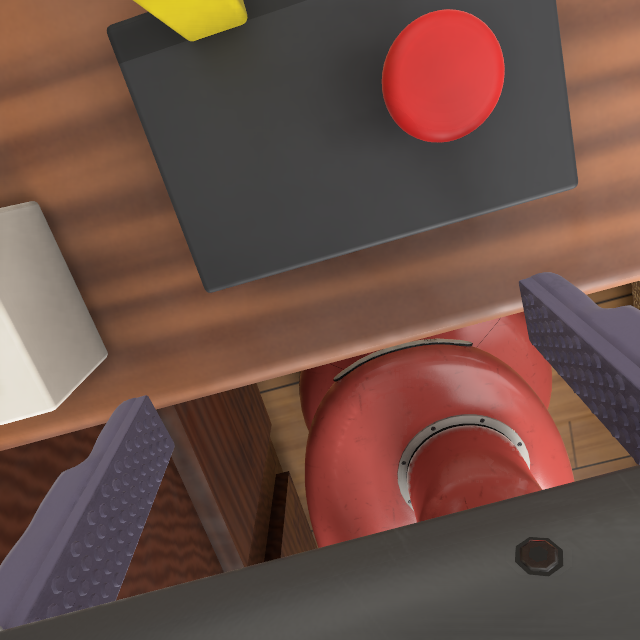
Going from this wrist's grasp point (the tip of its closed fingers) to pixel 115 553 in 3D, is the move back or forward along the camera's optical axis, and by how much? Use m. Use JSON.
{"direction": "back", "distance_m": 0.035}

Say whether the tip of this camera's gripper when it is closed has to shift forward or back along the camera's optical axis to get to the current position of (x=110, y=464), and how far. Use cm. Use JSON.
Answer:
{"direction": "back", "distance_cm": 2.7}

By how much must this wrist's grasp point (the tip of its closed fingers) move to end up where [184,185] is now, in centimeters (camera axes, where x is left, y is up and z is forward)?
(4.5, 5.4, 0.3)

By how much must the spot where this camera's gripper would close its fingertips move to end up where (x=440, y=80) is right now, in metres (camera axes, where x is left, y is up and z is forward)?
(-0.023, 0.068, -0.035)

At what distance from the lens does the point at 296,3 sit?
13.9cm

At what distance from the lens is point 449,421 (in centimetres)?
62.9

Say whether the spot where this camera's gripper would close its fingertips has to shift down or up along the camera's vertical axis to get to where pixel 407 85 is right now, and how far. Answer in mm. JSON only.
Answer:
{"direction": "up", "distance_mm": 67}

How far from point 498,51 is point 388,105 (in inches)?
1.04

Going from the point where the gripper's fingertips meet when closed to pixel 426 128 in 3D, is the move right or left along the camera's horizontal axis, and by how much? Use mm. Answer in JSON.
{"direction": "right", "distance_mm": 20}

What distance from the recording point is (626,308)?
111 millimetres

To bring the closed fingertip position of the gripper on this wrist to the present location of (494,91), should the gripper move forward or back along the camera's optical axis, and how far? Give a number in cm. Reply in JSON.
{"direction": "back", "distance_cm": 3.4}

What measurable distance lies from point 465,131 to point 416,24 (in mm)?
26

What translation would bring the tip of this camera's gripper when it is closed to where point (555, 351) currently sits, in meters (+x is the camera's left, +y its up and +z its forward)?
(-0.053, 0.006, -0.025)

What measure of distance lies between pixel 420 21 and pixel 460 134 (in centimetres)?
2.6

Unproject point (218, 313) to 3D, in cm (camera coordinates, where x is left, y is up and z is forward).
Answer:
(4.3, 0.3, 22.1)

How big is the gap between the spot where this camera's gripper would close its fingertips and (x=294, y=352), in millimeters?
77

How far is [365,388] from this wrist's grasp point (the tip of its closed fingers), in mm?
480

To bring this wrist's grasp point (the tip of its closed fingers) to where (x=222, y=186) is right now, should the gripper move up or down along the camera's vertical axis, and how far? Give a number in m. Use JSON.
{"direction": "up", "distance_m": 0.054}

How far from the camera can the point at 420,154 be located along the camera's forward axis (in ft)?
0.497

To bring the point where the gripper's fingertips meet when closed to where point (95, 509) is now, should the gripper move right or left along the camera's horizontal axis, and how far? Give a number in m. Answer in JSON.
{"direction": "left", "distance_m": 0.054}
